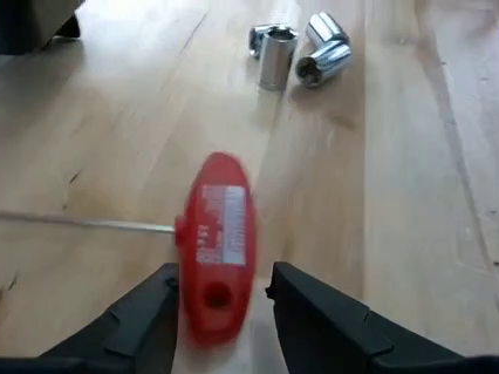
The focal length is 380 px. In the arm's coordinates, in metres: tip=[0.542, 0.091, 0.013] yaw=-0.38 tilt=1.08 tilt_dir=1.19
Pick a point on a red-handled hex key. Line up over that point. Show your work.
Red-handled hex key: at (217, 240)
Where the gripper would land: (230, 280)
Error right in the picture ~ -0.003 m
Error up in the picture ~ 0.014 m
Picture right, in the arm's axes = (cos(yaw), sin(yaw)) = (cos(-0.38), sin(-0.38)) = (0.929, -0.371)
Picture up, in the arm's axes = (-sin(yaw), cos(yaw)) = (0.371, 0.929)
Move = error right * picture right + error up * picture up = -0.003 * (0.929, -0.371) + 0.014 * (0.371, 0.929) = (0.002, 0.014) m
Goal = tip + move = (0.542, 0.091) + (0.002, 0.014) = (0.544, 0.105) m
Length of the move = sqrt(0.002**2 + 0.014**2) = 0.014 m
Lined up before moving (within 0.02 m)? 0.014 < 0.02, so yes
